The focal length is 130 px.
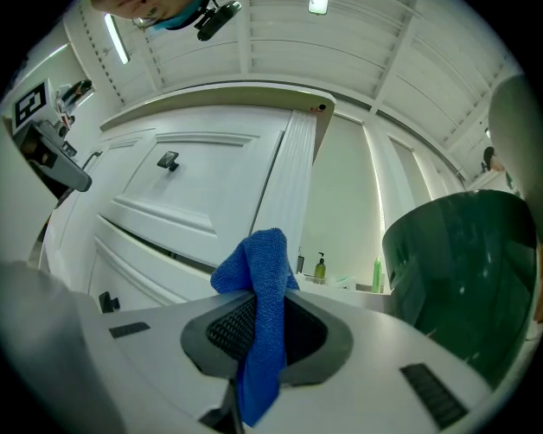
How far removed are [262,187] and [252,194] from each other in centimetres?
1.5

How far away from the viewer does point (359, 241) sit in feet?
2.719

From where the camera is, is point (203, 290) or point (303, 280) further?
point (303, 280)

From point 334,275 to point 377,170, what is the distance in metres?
1.273

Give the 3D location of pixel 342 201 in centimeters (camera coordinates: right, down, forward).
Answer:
(55.6, -12.9, 94.7)

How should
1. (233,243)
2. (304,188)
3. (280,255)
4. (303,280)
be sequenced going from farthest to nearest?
(303,280) > (304,188) > (233,243) > (280,255)

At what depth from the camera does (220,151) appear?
0.183m

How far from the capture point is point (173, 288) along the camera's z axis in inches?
4.09

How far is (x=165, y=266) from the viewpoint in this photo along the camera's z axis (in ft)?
0.367

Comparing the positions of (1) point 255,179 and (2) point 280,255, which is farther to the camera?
(1) point 255,179

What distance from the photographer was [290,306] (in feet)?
0.245

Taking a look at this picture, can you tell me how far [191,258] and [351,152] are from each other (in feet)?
5.300

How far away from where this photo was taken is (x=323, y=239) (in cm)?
81.0

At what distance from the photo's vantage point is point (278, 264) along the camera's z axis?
0.090m

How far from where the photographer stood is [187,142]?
0.194m

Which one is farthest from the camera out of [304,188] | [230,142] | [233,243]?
[230,142]

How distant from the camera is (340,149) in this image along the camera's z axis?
119.7 centimetres

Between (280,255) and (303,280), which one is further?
(303,280)

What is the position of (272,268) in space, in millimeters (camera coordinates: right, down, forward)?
(1, 36, 88)

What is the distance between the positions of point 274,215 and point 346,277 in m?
0.679

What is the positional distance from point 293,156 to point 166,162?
183 mm

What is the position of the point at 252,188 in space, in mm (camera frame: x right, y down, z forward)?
(-23, -34, 153)

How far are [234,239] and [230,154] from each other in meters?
0.130
